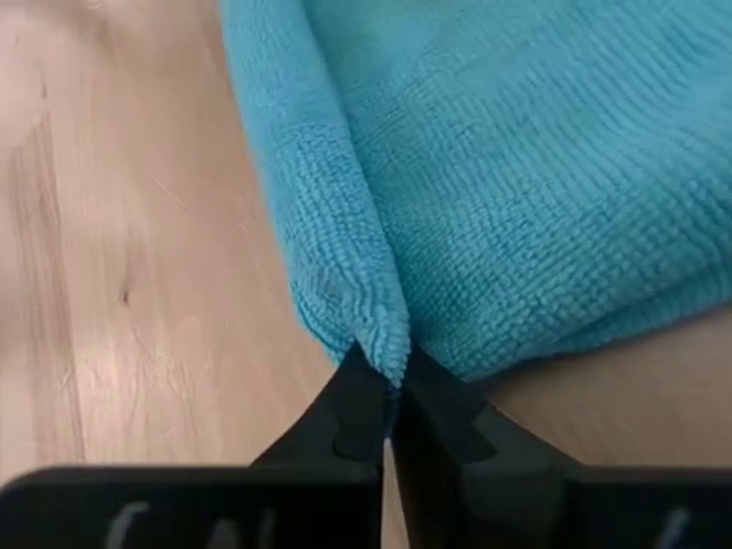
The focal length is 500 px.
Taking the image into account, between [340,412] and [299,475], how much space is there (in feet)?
0.11

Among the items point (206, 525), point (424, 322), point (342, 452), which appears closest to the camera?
point (206, 525)

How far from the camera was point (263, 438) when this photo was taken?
5.25 inches

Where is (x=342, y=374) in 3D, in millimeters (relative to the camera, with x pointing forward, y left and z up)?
(81, 4, -16)

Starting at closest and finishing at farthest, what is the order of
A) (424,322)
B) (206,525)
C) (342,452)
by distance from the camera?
(206,525)
(342,452)
(424,322)

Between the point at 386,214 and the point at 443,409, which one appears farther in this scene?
the point at 386,214

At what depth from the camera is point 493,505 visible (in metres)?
0.05

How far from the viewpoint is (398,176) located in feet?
0.43

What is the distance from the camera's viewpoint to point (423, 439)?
0.234ft

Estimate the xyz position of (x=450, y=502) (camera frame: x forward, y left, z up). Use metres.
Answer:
(0.060, -0.010, -0.028)

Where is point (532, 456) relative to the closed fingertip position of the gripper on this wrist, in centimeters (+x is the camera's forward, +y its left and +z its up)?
(-5.1, -1.3, -0.2)

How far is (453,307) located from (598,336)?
0.100ft

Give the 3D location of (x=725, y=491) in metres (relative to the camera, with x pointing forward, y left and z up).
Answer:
(0.035, -0.025, -0.015)

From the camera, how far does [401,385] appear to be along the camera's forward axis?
8.2 cm

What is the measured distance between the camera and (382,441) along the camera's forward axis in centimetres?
6.2

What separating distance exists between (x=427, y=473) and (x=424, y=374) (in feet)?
0.06

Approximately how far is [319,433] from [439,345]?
52 millimetres

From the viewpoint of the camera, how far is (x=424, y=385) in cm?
7.8

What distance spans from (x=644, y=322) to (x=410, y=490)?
2.35 inches

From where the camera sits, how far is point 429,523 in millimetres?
70

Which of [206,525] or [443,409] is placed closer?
[206,525]

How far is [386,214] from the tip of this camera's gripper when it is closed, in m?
0.04

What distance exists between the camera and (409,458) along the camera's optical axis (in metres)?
0.08
